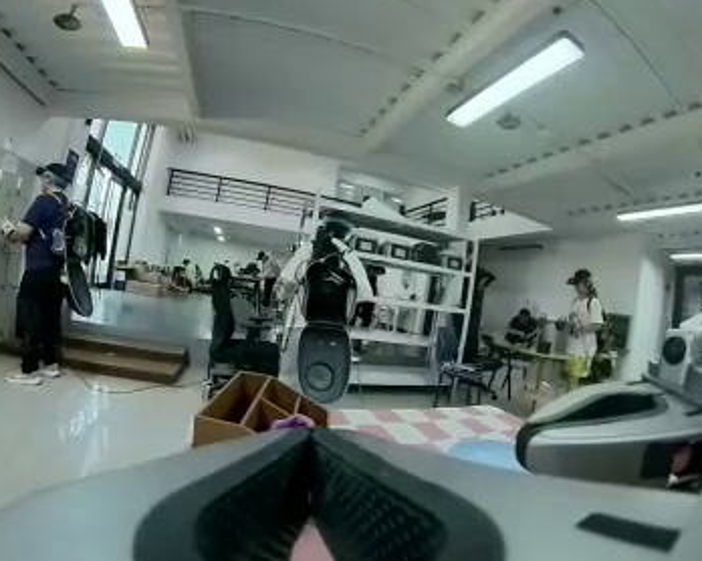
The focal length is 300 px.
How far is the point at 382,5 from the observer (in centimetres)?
159.7

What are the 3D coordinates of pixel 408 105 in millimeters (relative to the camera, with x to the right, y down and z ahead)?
(542, -1550, 2518)

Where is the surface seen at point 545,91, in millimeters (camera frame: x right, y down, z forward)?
(1680, -1566, 2161)

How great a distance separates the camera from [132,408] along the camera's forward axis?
5.825 feet

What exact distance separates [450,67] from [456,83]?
203mm

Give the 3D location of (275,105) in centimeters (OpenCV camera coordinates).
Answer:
(-75.8, -185.5, 289.1)

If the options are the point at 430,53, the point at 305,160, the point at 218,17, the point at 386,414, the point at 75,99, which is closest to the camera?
the point at 386,414

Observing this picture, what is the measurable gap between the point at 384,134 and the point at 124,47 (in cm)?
261.7

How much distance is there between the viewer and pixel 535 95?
2.240 metres

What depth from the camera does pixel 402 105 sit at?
8.582ft

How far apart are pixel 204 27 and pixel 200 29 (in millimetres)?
44

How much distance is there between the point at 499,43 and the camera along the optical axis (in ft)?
5.249

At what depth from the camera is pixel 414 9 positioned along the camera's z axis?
1609 mm

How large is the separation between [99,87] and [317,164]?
342.5cm

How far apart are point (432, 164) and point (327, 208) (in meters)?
1.836

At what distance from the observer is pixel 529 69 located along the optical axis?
1575mm

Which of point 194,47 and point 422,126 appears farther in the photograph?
point 422,126

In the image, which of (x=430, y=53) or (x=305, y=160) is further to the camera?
(x=305, y=160)

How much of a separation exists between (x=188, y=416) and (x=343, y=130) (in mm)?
3301

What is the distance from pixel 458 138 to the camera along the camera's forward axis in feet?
10.460

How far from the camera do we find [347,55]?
83.75 inches

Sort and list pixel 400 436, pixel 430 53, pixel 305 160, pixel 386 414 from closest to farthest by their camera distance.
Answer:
1. pixel 400 436
2. pixel 386 414
3. pixel 430 53
4. pixel 305 160

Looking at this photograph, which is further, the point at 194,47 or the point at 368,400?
the point at 368,400
